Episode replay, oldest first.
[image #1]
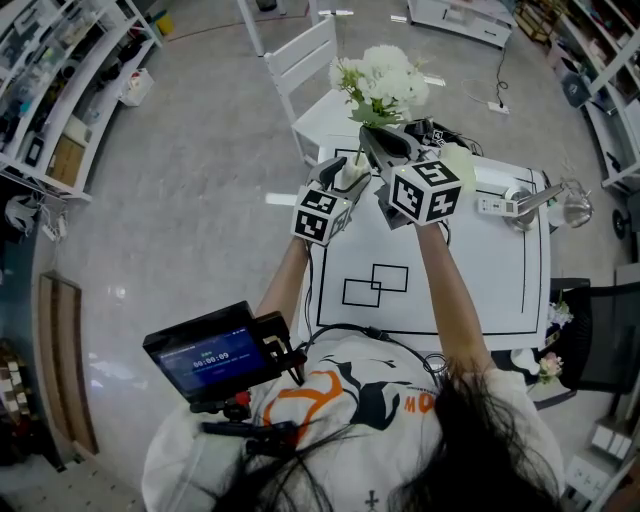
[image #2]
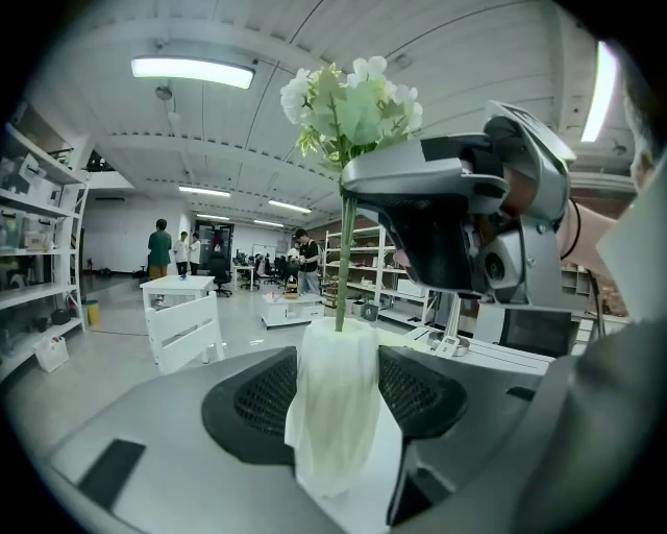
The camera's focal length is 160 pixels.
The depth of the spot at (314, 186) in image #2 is 3.43 meters.
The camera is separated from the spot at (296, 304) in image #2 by 2.35 meters.
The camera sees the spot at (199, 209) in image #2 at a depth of 4.41 meters.
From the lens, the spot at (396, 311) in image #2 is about 2.96 meters away.
